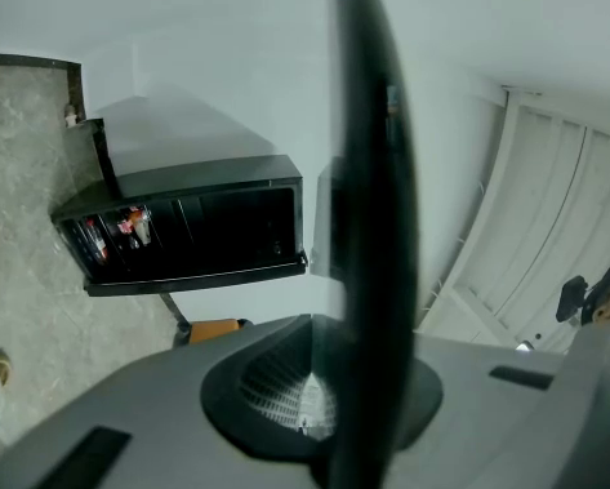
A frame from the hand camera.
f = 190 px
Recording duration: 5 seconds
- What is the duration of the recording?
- The recording lasts 5 seconds.
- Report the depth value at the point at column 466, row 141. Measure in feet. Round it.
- 3 ft
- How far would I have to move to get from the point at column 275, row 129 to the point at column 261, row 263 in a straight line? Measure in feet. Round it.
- 2 ft
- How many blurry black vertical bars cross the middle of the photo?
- There is one.
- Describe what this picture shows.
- A wide, distorted view of a room with a grey marble-patterned surface, a dark open cabinet-like box holding a few colourful items, pale walls, and a blurry black vertical part of the gripper close to the camera.
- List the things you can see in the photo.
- A dark open box with colourful items inside, a grey marble-patterned surface, pale walls, white panels on the right, a small orange-brown object, and grey and black parts of the gripper.
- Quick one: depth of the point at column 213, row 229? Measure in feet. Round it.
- 3 ft
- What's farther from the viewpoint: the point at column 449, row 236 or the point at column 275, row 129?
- The point at column 449, row 236
